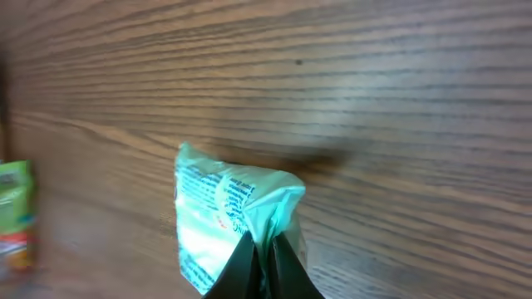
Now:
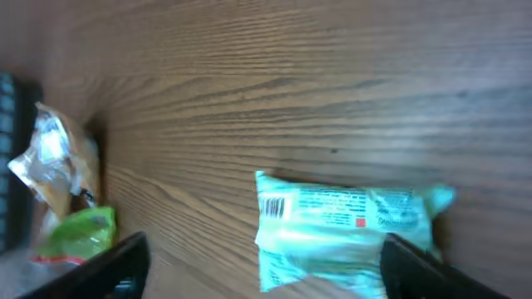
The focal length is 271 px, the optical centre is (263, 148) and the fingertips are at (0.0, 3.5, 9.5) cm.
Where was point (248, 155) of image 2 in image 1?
[199, 78]
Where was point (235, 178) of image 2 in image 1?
[184, 105]
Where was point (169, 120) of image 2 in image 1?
[97, 45]
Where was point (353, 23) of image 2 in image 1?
out of view
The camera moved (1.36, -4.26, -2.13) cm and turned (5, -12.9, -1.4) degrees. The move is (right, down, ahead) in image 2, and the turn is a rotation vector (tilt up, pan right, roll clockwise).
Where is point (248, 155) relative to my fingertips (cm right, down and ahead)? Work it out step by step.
In image 1: (199, 78)
Lens distortion: small
With the camera's turn undone = (199, 78) rotated by (-5, 12.9, 1.4) degrees = (263, 104)
Shift in y = 104 - 155 = -51 px
Pixels from centre = 104 - 148 = -44 px
Depth = (focal length * move down - pixels from centre * move ahead) / shift = (271 * (-4.26) - (-44) * (-2.13)) / (-51) = (-1154.46 - 93.72) / (-51) = -1248.18 / (-51) = 24.5 cm
Right of the camera = (x - centre x) * depth / focal length = (248 - 263) * 24.5 / 271 = -1.4 cm
Down from the camera = (y - centre y) * depth / focal length = (155 - 148) * 24.5 / 271 = 0.6 cm
From the fingertips = (right, down, depth) - fingertips = (-1.4, 0.6, 24.5) - (0.0, 3.5, 9.5) = (-1.4, -2.9, 15.0) cm
Is that point where the fingertips would close? no
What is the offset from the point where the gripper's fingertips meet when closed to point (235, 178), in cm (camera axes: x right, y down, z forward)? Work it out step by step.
In image 1: (184, 105)
Lens distortion: small
With the camera's turn undone = (184, 105) rotated by (-5, 12.9, 1.4) degrees = (248, 129)
Shift in y = 129 - 178 = -49 px
Pixels from centre = 129 - 148 = -19 px
Depth = (focal length * move down - pixels from centre * move ahead) / shift = (271 * (-4.26) - (-19) * (-2.13)) / (-49) = (-1154.46 - 40.47) / (-49) = -1194.93 / (-49) = 24.4 cm
Right of the camera = (x - centre x) * depth / focal length = (235 - 263) * 24.4 / 271 = -2.5 cm
Down from the camera = (y - centre y) * depth / focal length = (178 - 148) * 24.4 / 271 = 2.7 cm
From the fingertips = (right, down, depth) - fingertips = (-2.5, 2.7, 24.4) - (0.0, 3.5, 9.5) = (-2.5, -0.8, 14.9) cm
Is that point where the fingertips would close? no
